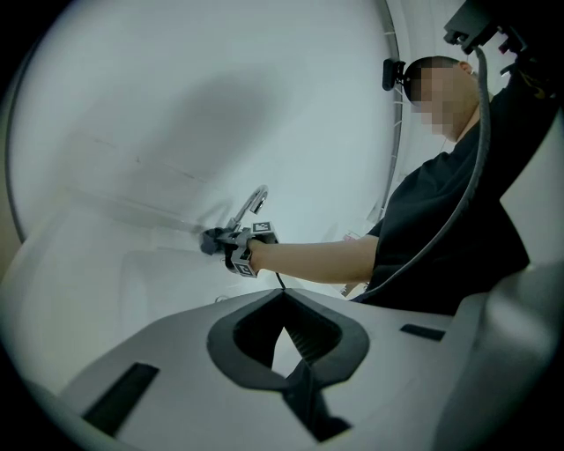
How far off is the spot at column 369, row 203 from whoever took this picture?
The spot at column 369, row 203 sits about 2133 millimeters away.
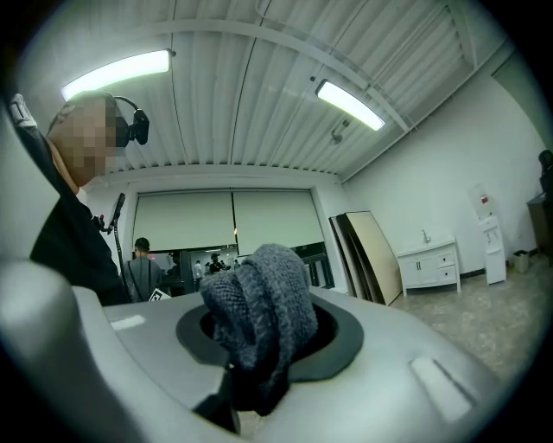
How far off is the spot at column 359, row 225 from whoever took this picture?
The spot at column 359, row 225 sits about 2292 millimeters away.
